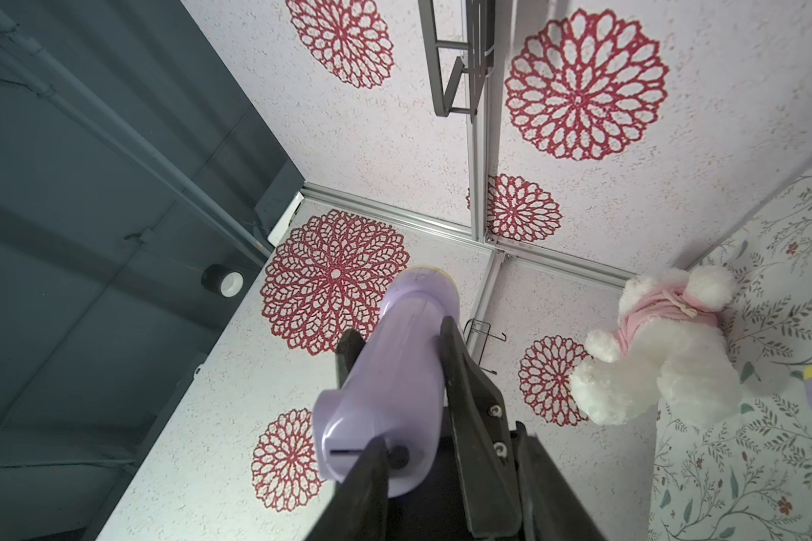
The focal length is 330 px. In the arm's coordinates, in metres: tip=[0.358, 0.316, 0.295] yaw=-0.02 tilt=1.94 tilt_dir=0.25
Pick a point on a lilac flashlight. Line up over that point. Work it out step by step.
Lilac flashlight: pixel (387, 402)
Where the gripper would land: (456, 456)
Error right in the picture ≈ 0.000 m
Error up in the picture ≈ -0.014 m, ignoring height (the point only appears above the landing spot because of the viewpoint)
Picture right, in the arm's axes = (cos(yaw), sin(yaw)) = (cos(-0.02), sin(-0.02)) = (1.000, -0.020)
Picture up, in the arm's axes = (-sin(yaw), cos(yaw)) = (0.020, 1.000)
Move = error right * picture right + error up * picture up = 0.000 * (1.000, -0.020) + (-0.014) * (0.020, 1.000) = (0.000, -0.014) m
Goal = tip + move = (0.358, 0.316) + (0.000, -0.014) = (0.358, 0.302) m
Length of the move = sqrt(0.000^2 + (-0.014)^2) = 0.014 m
Lined up before moving (within 0.02 m)? 0.014 < 0.02, so yes
